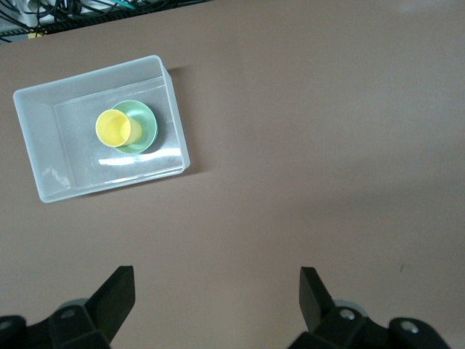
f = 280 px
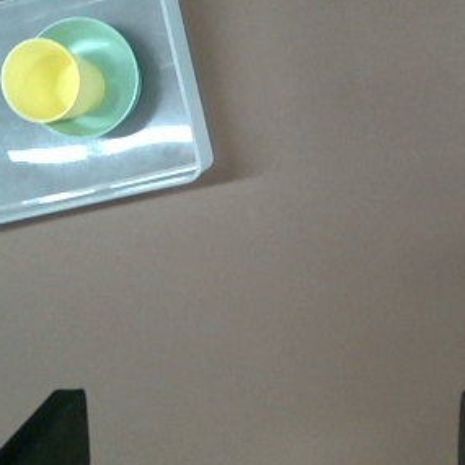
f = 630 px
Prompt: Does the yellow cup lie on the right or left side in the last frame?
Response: Left

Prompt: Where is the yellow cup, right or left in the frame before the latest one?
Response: Left

